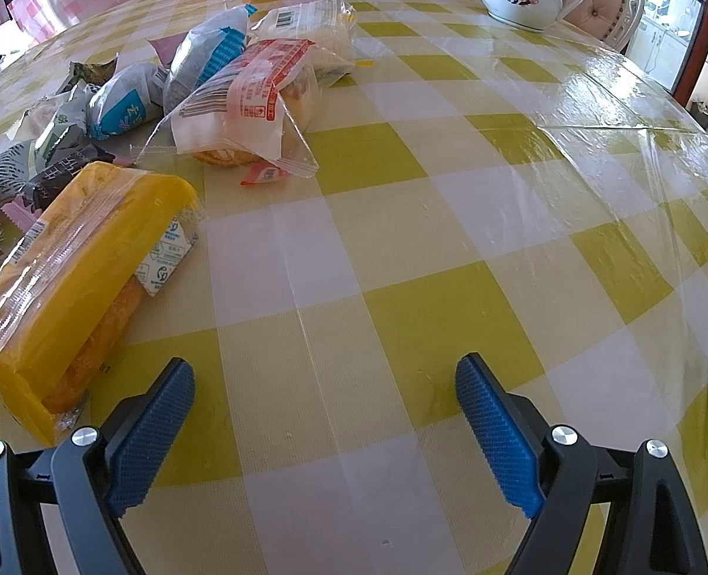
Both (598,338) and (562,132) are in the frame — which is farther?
(562,132)

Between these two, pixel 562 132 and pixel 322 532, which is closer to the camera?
pixel 322 532

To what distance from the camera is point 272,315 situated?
0.436 feet

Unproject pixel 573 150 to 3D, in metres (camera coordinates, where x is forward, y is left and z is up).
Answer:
(0.210, -0.158, 0.094)

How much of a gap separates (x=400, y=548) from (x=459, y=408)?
51mm

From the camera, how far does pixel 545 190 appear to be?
0.18 m

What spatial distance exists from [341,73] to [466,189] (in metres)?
0.13

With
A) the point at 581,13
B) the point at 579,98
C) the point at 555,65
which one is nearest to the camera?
the point at 579,98

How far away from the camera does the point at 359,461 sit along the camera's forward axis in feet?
0.35

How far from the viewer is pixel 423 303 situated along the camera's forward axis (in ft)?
0.46

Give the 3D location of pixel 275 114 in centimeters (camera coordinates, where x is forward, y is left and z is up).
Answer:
(13.5, 3.2, 7.2)

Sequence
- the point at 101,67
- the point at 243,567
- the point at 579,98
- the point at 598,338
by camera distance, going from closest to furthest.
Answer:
the point at 243,567 → the point at 598,338 → the point at 101,67 → the point at 579,98

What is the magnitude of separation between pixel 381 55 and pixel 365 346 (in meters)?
0.27

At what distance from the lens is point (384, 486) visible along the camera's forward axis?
10.2 centimetres

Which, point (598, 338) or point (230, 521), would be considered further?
point (598, 338)

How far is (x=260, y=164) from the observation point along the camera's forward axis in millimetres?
180

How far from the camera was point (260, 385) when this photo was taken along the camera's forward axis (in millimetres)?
118

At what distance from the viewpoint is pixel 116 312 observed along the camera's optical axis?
0.11 meters

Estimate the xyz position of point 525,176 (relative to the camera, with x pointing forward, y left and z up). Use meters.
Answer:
(0.187, -0.101, 0.063)

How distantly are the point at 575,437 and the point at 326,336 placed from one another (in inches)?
3.50

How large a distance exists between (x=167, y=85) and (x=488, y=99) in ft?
0.75

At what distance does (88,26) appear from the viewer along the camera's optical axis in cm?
44.7

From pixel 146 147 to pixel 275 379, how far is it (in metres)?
0.17
